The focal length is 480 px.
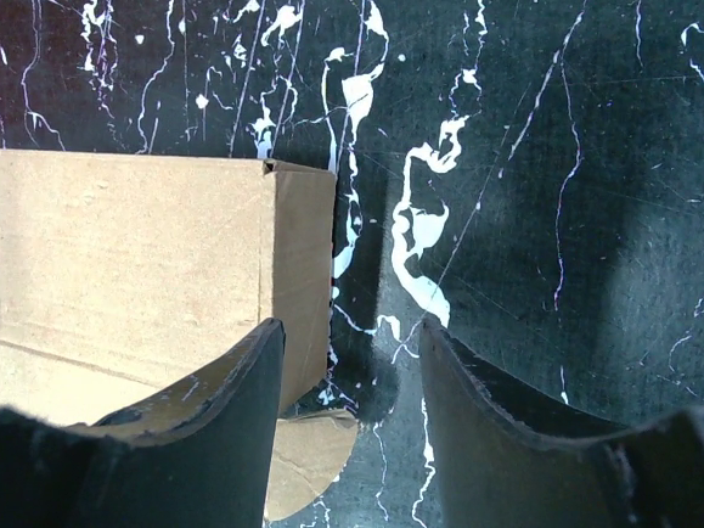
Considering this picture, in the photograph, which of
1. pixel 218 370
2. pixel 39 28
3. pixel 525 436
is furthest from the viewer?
pixel 39 28

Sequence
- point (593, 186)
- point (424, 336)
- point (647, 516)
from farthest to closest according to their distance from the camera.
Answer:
point (593, 186), point (424, 336), point (647, 516)

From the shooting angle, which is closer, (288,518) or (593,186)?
(593,186)

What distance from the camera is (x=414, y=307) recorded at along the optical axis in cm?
20.1

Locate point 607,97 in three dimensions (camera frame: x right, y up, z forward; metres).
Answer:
(0.089, 0.058, 0.164)

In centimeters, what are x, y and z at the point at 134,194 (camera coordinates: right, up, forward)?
(-8.3, 2.7, 18.3)

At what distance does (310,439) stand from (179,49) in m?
0.189

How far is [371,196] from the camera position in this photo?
20.2 cm

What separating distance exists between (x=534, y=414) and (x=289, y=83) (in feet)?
0.585

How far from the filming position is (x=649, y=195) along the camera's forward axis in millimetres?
163

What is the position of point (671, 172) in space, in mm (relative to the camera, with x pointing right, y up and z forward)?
(109, 31, 160)

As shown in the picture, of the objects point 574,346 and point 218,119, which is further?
point 218,119

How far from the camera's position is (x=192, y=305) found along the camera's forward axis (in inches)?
7.03

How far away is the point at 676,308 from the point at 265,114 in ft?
0.596

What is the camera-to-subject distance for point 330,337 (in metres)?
0.218

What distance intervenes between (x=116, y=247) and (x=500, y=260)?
0.499 ft

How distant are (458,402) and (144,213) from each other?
142mm

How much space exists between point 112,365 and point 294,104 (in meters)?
0.136

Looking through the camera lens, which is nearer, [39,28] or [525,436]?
[525,436]

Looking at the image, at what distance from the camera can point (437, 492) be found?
0.208 m

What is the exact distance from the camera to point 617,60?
0.162m

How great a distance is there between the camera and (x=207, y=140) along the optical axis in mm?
230

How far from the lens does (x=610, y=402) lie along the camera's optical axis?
0.176m
